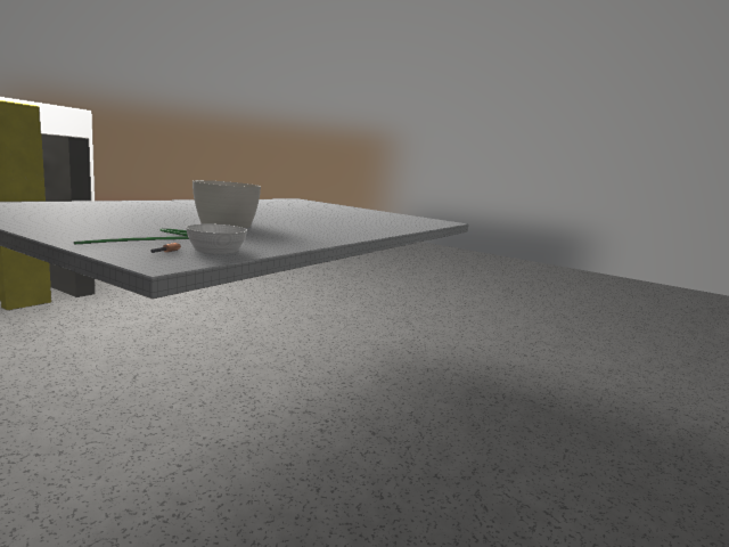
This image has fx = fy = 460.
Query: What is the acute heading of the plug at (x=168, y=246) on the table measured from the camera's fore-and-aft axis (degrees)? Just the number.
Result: 17
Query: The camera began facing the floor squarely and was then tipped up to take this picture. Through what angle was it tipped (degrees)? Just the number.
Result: 77
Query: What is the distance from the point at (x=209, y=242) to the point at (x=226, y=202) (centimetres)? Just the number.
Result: 28.5
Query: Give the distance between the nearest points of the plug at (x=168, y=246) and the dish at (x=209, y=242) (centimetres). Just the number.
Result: 1.7
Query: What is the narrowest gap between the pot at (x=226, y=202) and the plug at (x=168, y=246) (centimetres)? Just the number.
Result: 26.2
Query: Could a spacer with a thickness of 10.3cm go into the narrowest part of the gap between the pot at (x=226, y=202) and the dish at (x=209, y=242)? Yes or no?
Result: yes
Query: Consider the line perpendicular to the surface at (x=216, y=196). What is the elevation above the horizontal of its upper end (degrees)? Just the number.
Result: 7
